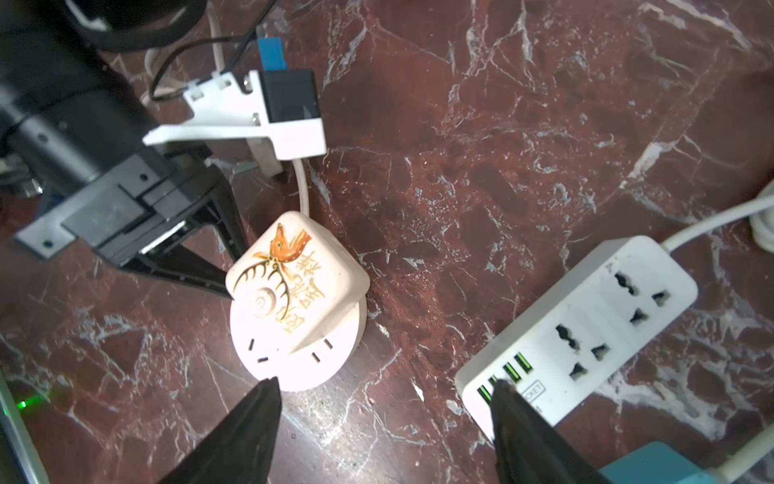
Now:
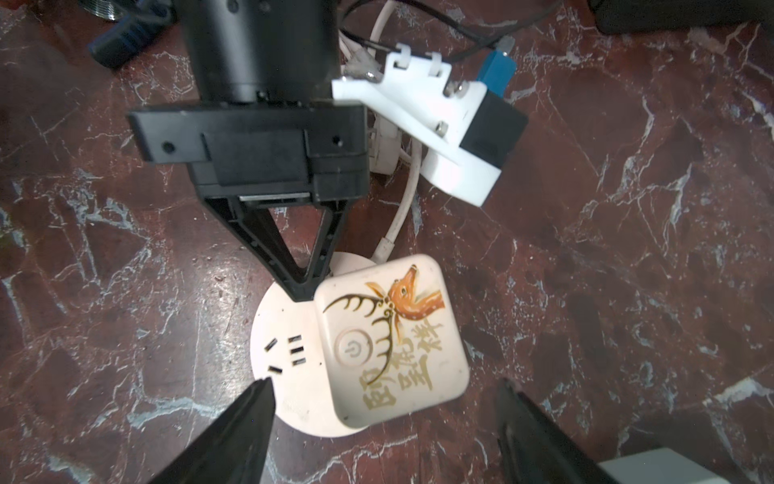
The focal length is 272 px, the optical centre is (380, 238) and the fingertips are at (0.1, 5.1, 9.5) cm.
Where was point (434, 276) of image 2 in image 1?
[296, 221]
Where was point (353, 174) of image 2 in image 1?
[177, 190]
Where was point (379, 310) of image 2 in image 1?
[269, 267]
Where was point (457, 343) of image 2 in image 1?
[331, 256]
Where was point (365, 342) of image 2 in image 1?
[267, 293]
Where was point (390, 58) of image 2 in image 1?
[186, 95]
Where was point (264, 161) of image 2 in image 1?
[112, 217]
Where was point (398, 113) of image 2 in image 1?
[206, 131]
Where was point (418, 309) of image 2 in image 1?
[294, 251]
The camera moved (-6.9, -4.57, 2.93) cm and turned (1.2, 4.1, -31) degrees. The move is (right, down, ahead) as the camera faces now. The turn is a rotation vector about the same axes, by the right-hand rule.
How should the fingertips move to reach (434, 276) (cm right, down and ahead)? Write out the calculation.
Same point in image 1: (296, 221)
Lens distortion: small
Without the rotation = (296, 221) rotated by (-1.2, -4.1, 31) degrees = (295, 179)
Shift in x = 295 − 434 = -139 px
Pixels from centre = 295 − 380 = -85 px
Depth = (focal length × move right − pixels from centre × move ahead) / shift = (272 × (-6.9) − (-85) × 2.93) / (-139) = (-1876.8 − (-249.05)) / (-139) = -1627.75 / (-139) = 11.7 cm
Right of the camera = (x − centre x) × depth / focal length = (434 − 380) × 11.7 / 272 = 2.3 cm
Down from the camera = (y − centre y) × depth / focal length = (276 − 238) × 11.7 / 272 = 1.6 cm
Offset = (right, down, depth) − fingertips = (2.3, 1.6, 11.7) − (0.1, 5.1, 9.5) = (2.2, -3.5, 2.2) cm
Is that point where the fingertips would close? no
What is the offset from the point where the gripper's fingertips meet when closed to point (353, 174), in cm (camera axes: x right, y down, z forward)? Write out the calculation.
Same point in image 1: (177, 190)
Lens distortion: small
Without the rotation = (177, 190) rotated by (-1.2, -4.1, 31) degrees = (204, 86)
Shift in x = 204 − 353 = -149 px
Pixels from centre = 204 − 380 = -176 px
Depth = (focal length × move right − pixels from centre × move ahead) / shift = (272 × (-6.9) − (-176) × 2.93) / (-149) = (-1876.8 − (-515.68)) / (-149) = -1361.12 / (-149) = 9.1 cm
Right of the camera = (x − centre x) × depth / focal length = (353 − 380) × 9.1 / 272 = -0.9 cm
Down from the camera = (y − centre y) × depth / focal length = (174 − 238) × 9.1 / 272 = -2.1 cm
Offset = (right, down, depth) − fingertips = (-0.9, -2.1, 9.1) − (0.1, 5.1, 9.5) = (-1.0, -7.2, -0.4) cm
Is that point where the fingertips would close? no
